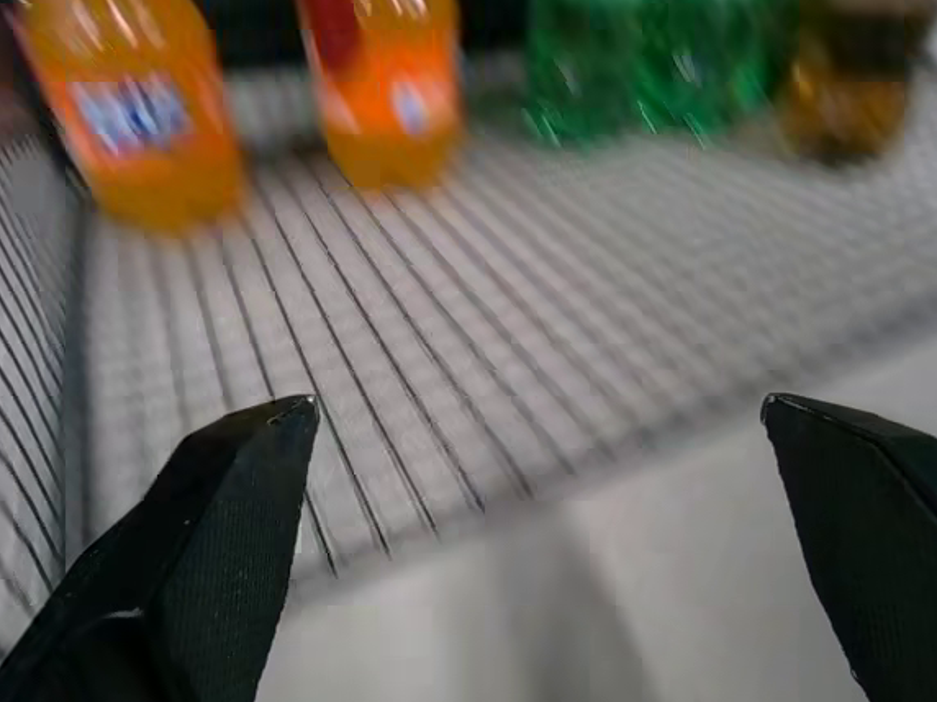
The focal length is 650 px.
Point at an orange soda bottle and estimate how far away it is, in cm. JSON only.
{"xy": [118, 46], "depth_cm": 20.6}
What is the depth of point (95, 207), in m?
0.273
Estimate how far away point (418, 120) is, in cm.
25.2
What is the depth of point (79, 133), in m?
0.223
